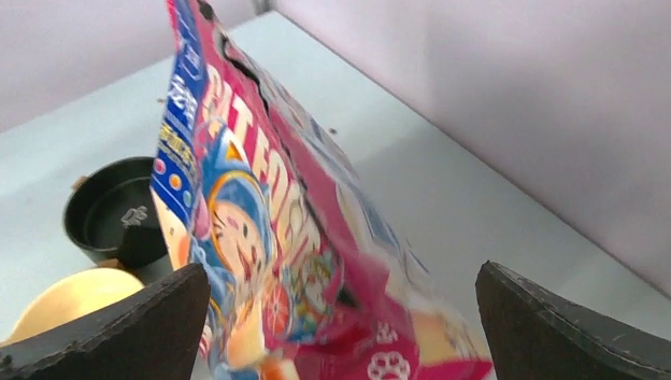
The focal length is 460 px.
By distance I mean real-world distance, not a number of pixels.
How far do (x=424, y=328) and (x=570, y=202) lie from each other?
0.319 m

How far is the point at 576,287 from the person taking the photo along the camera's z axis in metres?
0.428

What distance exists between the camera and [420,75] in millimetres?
575

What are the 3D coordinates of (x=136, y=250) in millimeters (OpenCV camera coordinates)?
(-200, 61, 464)

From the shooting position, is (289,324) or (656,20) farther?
(656,20)

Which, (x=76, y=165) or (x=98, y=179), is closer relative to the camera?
(x=98, y=179)

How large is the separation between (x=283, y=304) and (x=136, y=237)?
327 mm

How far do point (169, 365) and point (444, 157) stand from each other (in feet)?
1.574

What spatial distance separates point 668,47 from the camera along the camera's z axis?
0.321 m

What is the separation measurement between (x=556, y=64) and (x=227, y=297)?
13.25 inches

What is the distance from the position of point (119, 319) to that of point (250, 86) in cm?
11.5

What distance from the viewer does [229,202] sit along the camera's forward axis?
249 mm

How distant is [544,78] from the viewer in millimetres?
422

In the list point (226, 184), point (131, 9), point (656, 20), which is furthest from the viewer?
point (131, 9)

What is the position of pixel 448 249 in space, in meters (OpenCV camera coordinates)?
(0.117, 0.061, 0.471)

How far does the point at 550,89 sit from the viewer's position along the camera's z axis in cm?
42.3

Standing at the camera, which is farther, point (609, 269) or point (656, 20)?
point (609, 269)

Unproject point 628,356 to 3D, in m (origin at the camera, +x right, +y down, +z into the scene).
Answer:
(0.047, 0.027, 0.072)

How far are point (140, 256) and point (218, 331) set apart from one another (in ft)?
0.788

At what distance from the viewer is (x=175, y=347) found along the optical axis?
4.67 inches

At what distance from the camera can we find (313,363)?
221mm

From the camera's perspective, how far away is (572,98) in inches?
15.99

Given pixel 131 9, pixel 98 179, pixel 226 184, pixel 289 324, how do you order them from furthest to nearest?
pixel 131 9, pixel 98 179, pixel 226 184, pixel 289 324
